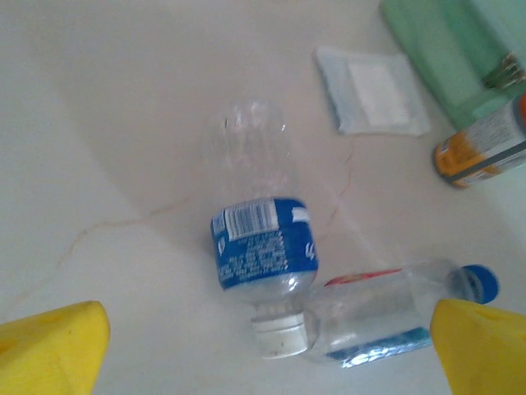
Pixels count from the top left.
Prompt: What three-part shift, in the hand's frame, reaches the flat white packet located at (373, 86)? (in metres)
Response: right: 0.109; up: 0.031; forward: 0.277

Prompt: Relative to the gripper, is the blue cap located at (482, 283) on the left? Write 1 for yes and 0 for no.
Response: 0

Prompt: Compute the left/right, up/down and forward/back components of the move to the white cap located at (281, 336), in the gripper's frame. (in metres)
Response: right: 0.008; down: 0.079; forward: 0.061

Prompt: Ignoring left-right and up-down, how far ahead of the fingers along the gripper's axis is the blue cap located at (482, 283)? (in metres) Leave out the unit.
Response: 0.121

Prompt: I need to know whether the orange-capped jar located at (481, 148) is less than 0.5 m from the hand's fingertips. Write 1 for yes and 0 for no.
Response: 1

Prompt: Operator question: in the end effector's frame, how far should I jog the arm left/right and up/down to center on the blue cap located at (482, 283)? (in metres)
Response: right: 0.163; down: 0.091

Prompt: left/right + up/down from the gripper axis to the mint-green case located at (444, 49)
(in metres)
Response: right: 0.176; up: 0.066

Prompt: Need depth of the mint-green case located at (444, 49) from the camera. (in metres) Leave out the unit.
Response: 0.318

